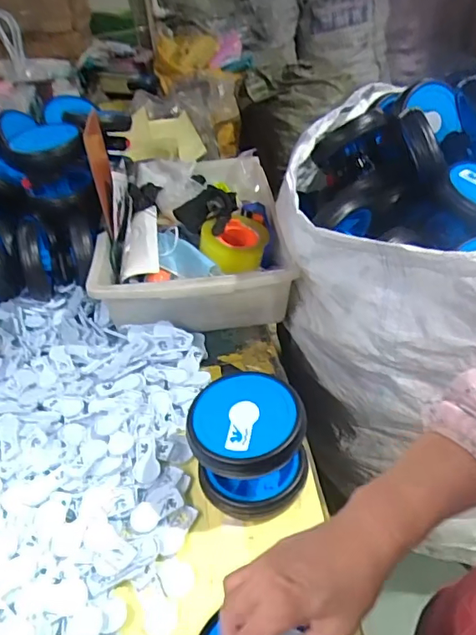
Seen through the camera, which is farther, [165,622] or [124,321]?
[124,321]

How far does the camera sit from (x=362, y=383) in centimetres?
80.9

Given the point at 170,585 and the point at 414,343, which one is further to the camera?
the point at 414,343

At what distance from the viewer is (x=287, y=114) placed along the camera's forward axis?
213.0cm

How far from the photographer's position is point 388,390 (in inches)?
30.19

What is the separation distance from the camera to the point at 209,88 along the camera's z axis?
2112mm

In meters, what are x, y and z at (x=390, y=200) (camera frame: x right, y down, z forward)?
(0.233, -0.178, 0.775)

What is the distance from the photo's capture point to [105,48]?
2304 millimetres

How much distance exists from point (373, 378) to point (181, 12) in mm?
2459

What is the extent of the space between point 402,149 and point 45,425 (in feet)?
2.413

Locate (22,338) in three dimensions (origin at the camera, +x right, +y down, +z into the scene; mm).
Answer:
(-361, 36, 851)

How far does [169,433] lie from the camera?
68.7 centimetres

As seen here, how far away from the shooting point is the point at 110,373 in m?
0.766

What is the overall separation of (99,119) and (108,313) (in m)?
0.399

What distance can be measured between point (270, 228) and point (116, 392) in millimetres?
388

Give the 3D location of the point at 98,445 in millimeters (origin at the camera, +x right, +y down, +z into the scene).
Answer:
(-181, 167, 661)

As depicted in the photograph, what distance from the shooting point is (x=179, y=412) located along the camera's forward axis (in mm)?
728

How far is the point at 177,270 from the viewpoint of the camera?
860 millimetres

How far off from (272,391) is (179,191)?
54.9 centimetres

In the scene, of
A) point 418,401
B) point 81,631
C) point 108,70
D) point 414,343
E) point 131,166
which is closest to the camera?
point 81,631

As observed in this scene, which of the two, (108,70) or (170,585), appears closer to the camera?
(170,585)

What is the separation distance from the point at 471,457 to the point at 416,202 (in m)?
0.507

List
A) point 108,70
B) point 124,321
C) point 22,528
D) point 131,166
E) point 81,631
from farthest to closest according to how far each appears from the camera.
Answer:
point 108,70 → point 131,166 → point 124,321 → point 22,528 → point 81,631
